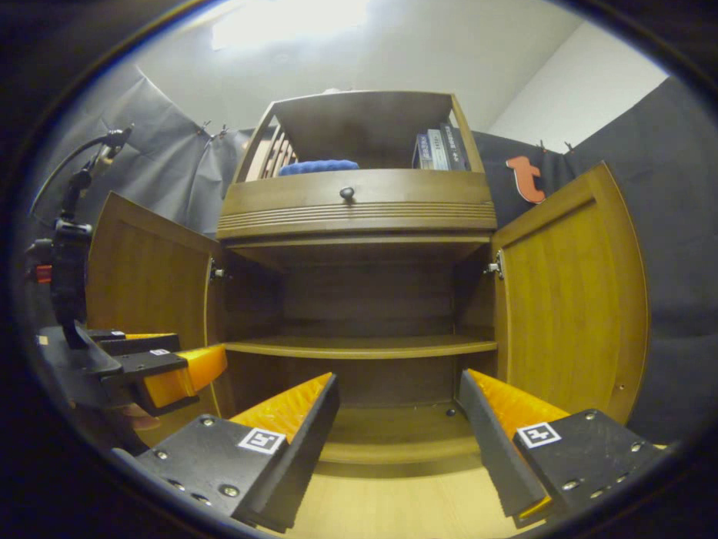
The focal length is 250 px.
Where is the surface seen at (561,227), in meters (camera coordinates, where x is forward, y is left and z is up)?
(0.220, -0.243, 0.061)

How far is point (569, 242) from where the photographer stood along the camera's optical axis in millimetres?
208

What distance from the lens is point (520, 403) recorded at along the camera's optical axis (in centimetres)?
8.3

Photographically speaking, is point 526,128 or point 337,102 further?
point 526,128

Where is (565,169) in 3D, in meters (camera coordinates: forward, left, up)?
(0.855, -1.062, 0.629)

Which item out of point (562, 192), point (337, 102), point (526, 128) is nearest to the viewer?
point (562, 192)

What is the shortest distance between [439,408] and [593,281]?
66.6 centimetres

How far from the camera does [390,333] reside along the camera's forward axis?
2.289 feet

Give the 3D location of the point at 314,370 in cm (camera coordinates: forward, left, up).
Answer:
(70.2, 14.9, -35.5)

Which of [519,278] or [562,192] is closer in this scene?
[562,192]

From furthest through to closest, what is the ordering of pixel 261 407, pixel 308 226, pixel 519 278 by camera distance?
pixel 308 226, pixel 519 278, pixel 261 407

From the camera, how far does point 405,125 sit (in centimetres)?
69.8

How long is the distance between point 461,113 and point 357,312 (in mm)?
734

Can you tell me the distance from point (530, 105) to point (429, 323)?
7.102 feet

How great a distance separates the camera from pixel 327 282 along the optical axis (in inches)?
28.57

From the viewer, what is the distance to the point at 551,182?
84.3 cm

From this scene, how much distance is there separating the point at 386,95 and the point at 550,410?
2.777 feet

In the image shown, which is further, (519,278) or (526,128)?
(526,128)

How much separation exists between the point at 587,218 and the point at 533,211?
109 mm

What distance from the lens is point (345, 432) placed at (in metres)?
0.520

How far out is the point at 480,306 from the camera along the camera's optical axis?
19.00 inches

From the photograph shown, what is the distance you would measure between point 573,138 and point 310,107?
58.47 inches

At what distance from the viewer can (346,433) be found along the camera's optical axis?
20.10 inches
